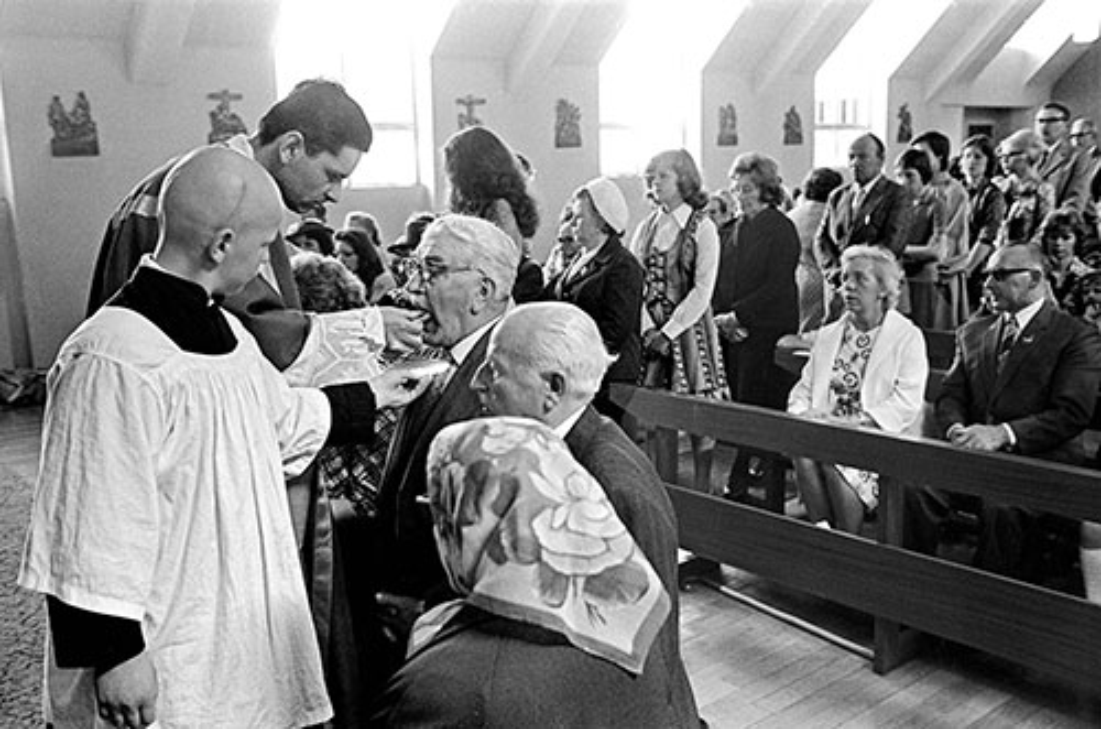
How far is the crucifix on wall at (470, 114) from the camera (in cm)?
1056.2
